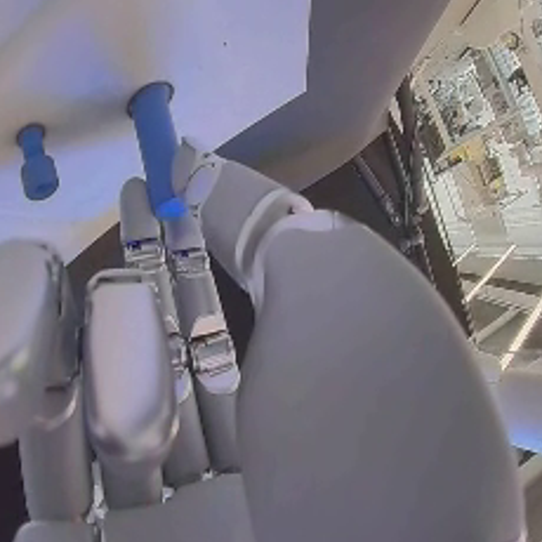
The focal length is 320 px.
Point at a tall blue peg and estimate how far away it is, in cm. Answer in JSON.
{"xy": [151, 135], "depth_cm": 11.8}
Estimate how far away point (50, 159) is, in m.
0.096
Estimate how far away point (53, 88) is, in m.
0.088
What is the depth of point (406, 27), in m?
0.200
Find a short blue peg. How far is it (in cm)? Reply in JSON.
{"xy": [34, 156], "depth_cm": 9.2}
